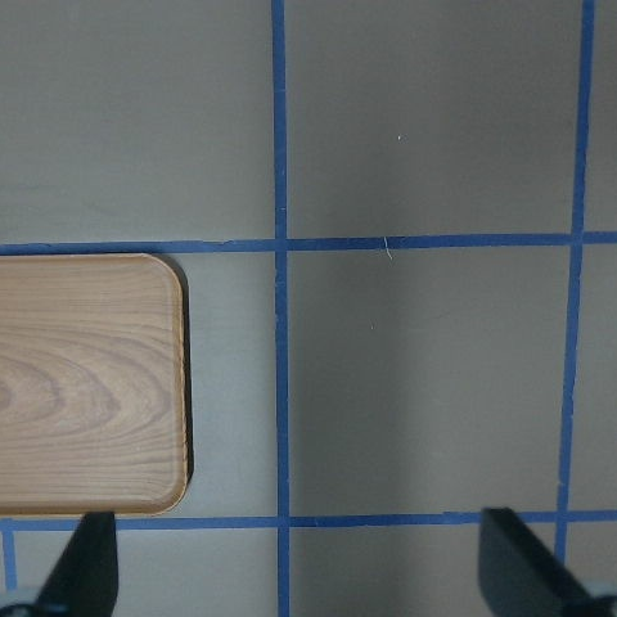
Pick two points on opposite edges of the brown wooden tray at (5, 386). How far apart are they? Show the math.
Actual size ≈ 22.2 cm
Edge pixels: (6, 258), (10, 513)
Size in the image = √((10 - 6)² + (513 - 258)²) = 255 px
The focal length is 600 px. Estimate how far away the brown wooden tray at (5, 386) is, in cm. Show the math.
Distance from the camera = focal length × actual size / size in the image = 600 × 22.2 / 255 = 52.2 cm
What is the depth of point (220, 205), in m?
0.49
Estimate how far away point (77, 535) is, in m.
0.13
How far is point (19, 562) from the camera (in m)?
0.53
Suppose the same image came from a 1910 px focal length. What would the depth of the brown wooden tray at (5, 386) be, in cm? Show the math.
Distance from the camera = focal length × actual size / size in the image = 1910 × 22.2 / 255 = 166.3 cm
